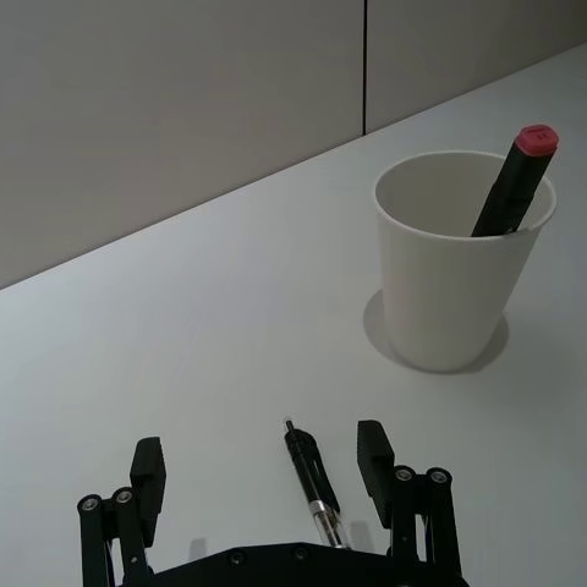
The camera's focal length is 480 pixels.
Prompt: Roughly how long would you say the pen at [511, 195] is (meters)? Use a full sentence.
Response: Judging from the image, the pen at [511, 195] is about 0.052 m long.

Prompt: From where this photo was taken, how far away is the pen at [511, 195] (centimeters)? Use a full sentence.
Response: From where the picture was taken, the pen at [511, 195] is about 20.2 cm away.

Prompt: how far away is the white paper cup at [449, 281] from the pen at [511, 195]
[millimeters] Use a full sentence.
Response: The distance from the pen at [511, 195] to the white paper cup at [449, 281] is 54 mm.

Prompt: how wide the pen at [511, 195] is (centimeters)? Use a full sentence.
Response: Width-wise, the pen at [511, 195] comes in at 1.6 cm.

